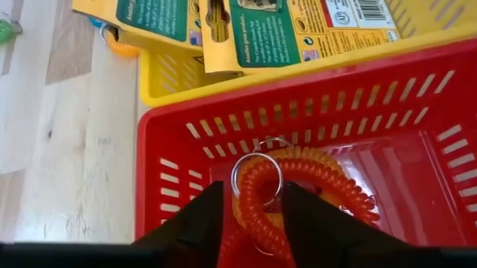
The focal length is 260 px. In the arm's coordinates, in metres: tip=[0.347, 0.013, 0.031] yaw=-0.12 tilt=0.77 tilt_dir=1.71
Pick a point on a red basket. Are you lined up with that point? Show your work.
Red basket: pixel (391, 111)
Going straight down, the gripper lands at: (256, 196)
Offset right in the image: about 0.067 m
Offset up in the image: about 0.039 m
Image right, in the arm's axes = (cos(yaw), sin(yaw)) = (cos(-0.12), sin(-0.12)) = (0.993, -0.120)
Image up, in the arm's axes = (-sin(yaw), cos(yaw)) = (0.120, 0.993)
Move = offset right * image right + offset up * image up = 0.067 * (0.993, -0.120) + 0.039 * (0.120, 0.993) = (0.071, 0.031) m
New position = tip + move = (0.347, 0.013) + (0.071, 0.031) = (0.418, 0.044) m
Distance to move = sqrt(0.071^2 + 0.031^2) = 0.077 m
Lined up (within 0.02 m)? 0.077 >= 0.02, so no
